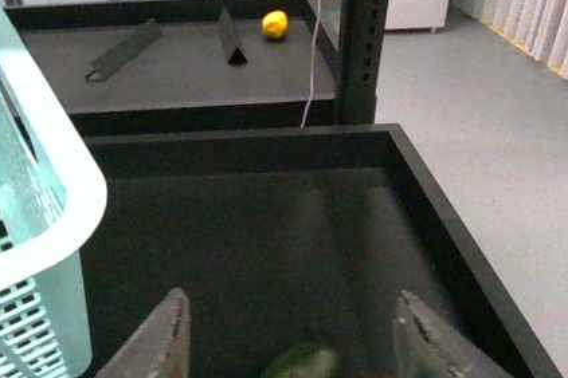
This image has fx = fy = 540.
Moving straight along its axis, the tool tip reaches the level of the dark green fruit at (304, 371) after 27.7 cm.
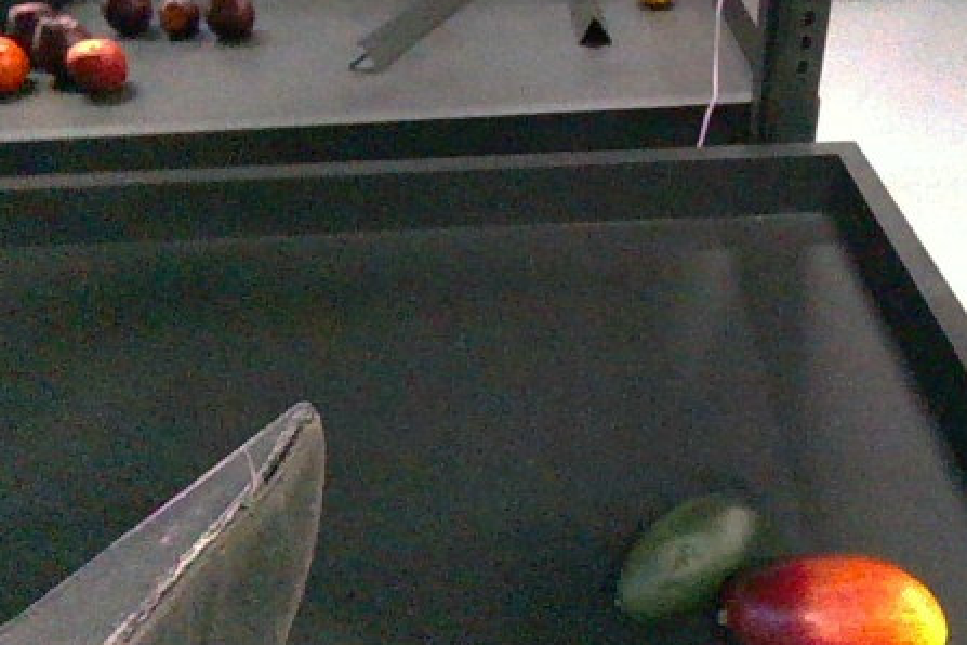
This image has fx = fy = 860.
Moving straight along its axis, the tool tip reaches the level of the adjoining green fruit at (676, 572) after 25.9 cm.
